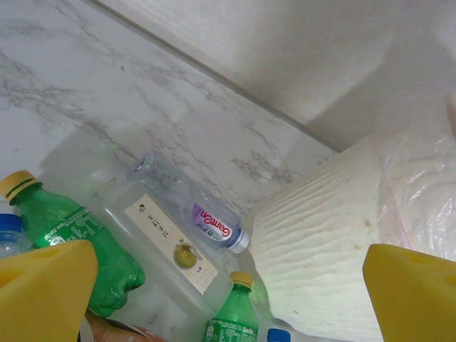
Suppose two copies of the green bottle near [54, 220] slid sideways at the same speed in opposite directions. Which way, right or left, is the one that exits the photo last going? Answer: Right.
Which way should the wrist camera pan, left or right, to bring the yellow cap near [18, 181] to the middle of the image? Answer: Left.
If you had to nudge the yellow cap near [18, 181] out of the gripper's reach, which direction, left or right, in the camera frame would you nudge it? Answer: Left.
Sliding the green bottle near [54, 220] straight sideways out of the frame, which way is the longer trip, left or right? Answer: Right.
